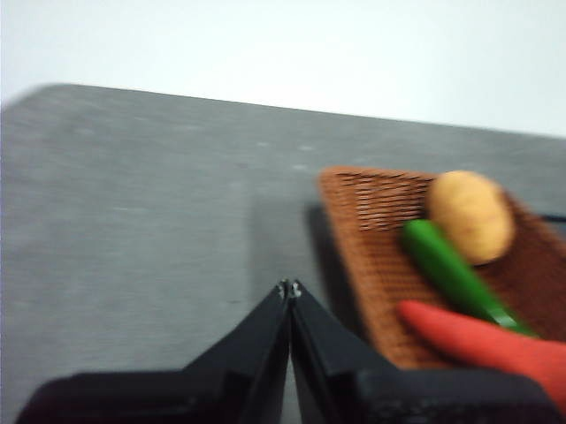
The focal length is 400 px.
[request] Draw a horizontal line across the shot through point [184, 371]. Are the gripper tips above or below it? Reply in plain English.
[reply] In the shot, the gripper tips are above point [184, 371].
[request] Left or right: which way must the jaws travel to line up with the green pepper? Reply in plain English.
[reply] Going by the photo, right.
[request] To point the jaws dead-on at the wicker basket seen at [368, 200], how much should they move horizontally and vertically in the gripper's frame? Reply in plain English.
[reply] It's 0.078 m to the right and 0.059 m down.
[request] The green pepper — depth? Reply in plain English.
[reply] About 0.329 m from the camera.
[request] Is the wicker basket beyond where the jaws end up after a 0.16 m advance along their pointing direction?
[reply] yes
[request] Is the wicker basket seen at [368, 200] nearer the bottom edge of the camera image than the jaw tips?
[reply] No.
